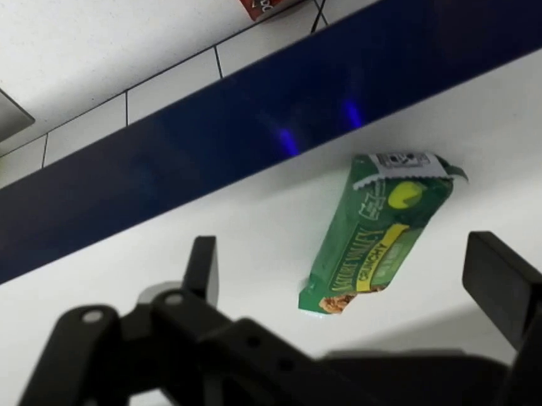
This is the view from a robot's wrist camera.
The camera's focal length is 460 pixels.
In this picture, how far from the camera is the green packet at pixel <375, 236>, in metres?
0.213 m
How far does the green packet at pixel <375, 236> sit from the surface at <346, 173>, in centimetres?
3.2 cm
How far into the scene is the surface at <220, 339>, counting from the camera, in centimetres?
9.1 cm
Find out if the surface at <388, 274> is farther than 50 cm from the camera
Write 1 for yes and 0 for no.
0
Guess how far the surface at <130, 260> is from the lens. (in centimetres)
22.8 cm
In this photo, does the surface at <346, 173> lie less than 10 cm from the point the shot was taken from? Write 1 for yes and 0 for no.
0
